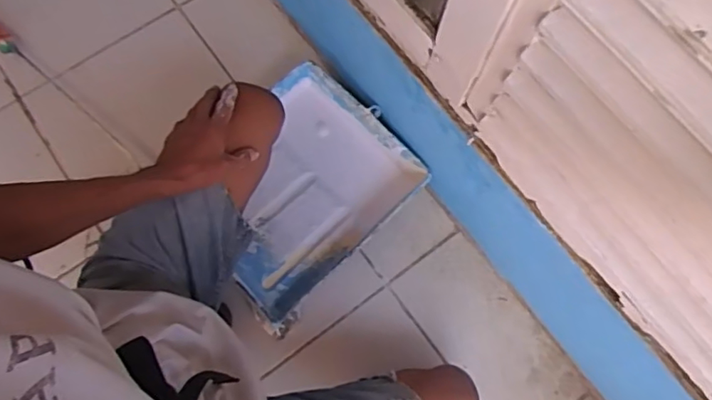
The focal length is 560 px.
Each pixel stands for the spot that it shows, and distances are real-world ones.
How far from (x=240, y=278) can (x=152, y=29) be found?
0.528 meters

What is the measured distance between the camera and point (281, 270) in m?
0.877

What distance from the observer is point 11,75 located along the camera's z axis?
3.313ft

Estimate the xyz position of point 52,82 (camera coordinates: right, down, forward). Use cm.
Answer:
(-54.0, -20.8, 99.5)

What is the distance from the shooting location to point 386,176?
928mm

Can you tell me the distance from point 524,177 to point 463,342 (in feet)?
1.102

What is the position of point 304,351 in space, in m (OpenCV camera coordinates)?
(-0.080, 0.237, 0.870)

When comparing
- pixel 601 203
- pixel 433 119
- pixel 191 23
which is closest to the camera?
pixel 601 203

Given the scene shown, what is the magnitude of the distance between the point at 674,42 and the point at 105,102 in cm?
89.4

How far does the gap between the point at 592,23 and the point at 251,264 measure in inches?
24.10

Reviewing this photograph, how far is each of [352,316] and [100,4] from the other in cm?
76.6

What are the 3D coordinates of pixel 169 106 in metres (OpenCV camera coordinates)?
(-0.329, -0.165, 0.983)

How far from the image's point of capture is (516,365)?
2.893ft

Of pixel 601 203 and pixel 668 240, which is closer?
pixel 668 240

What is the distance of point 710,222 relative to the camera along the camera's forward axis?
0.451 meters

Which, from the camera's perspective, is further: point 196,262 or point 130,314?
point 196,262

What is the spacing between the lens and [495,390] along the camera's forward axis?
86.5cm

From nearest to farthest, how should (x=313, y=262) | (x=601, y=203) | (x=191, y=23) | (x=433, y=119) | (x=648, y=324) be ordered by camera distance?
(x=601, y=203) → (x=648, y=324) → (x=433, y=119) → (x=313, y=262) → (x=191, y=23)

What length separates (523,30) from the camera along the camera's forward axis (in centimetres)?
51.3

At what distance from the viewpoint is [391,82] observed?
998 millimetres

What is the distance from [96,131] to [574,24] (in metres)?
0.789

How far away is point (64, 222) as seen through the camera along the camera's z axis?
21.29 inches

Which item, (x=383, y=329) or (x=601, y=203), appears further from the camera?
(x=383, y=329)
